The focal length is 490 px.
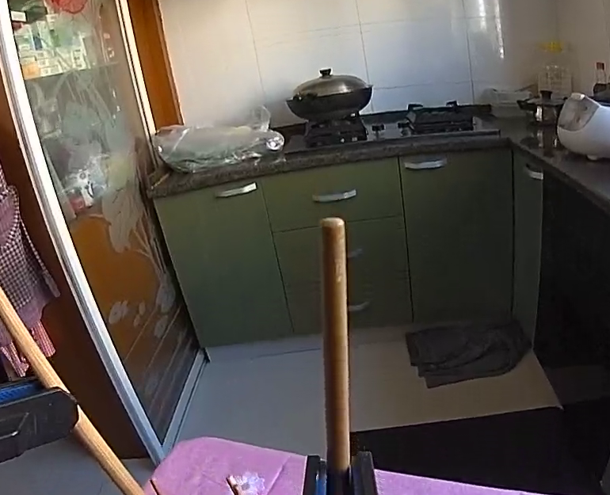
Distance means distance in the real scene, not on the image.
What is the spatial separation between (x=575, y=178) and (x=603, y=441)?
66.9cm

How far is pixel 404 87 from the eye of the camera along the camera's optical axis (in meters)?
2.04

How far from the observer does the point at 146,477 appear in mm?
1423

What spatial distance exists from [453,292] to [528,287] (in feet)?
1.00

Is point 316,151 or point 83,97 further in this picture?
point 316,151

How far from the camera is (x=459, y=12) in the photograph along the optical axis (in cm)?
189.6

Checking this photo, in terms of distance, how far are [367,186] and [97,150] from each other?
899 millimetres

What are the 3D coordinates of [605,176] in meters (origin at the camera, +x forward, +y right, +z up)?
(1.057, 0.740, 0.217)

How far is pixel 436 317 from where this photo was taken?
1863 mm

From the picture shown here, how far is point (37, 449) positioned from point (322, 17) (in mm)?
2150

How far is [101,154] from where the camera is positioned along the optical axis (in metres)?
1.47

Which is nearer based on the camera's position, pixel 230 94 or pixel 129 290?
pixel 129 290

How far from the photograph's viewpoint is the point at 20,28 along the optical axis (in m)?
1.06

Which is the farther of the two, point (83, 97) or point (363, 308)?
point (363, 308)

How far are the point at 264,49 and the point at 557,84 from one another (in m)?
1.23

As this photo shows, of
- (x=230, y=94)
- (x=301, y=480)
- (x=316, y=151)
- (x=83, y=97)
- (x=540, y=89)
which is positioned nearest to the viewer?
(x=301, y=480)

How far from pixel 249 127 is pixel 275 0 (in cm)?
61.3

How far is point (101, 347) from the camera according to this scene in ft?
4.20

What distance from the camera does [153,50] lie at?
6.289 ft

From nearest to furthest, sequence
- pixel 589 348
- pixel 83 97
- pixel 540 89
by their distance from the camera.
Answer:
pixel 589 348
pixel 83 97
pixel 540 89

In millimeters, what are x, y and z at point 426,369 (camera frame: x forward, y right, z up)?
(1727, 451, -443)

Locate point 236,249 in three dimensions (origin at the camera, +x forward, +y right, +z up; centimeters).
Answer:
(179.3, -25.1, -0.2)

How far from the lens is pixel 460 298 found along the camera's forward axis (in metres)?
1.82
